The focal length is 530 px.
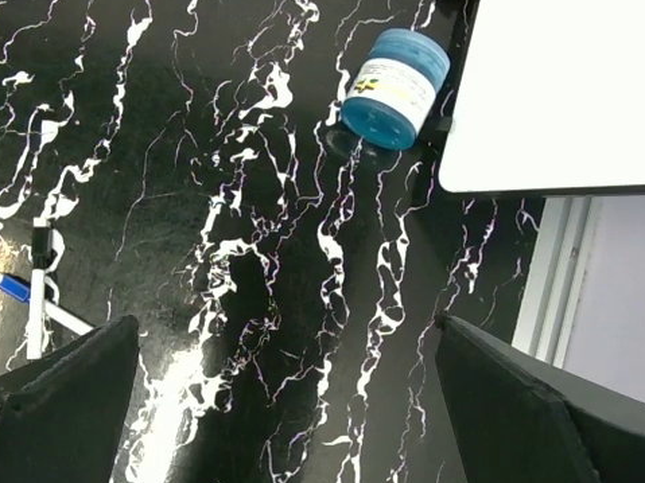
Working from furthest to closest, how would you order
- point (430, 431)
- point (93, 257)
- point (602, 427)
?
point (430, 431), point (93, 257), point (602, 427)

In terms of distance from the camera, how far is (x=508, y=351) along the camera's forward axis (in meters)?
0.113

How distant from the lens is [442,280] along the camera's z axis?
461mm

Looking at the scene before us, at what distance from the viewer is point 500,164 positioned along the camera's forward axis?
0.398 m

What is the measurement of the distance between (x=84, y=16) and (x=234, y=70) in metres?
0.130

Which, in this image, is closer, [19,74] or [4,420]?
[4,420]

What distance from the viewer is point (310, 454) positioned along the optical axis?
0.423 meters

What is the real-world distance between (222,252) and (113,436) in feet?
1.001

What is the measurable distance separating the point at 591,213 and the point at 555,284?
8.1 centimetres

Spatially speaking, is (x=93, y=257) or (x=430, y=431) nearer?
(x=93, y=257)

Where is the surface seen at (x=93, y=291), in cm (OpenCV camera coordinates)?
(-18.0, 3.9, 40.3)

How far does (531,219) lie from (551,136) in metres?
0.124

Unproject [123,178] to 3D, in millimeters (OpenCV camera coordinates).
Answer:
(-161, -51, 417)

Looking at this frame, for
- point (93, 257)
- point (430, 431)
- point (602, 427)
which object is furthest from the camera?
point (430, 431)

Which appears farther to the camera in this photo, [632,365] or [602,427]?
[632,365]

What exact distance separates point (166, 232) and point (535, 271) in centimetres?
32.3

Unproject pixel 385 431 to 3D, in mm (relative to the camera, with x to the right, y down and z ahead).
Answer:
(52, 158, 437)

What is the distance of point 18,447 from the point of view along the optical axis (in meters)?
0.082

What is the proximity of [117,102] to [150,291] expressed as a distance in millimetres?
156

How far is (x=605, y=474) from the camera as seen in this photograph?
71 mm

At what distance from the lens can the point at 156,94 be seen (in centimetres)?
42.9

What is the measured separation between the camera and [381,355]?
1.454 feet

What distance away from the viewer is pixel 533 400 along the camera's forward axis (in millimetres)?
90
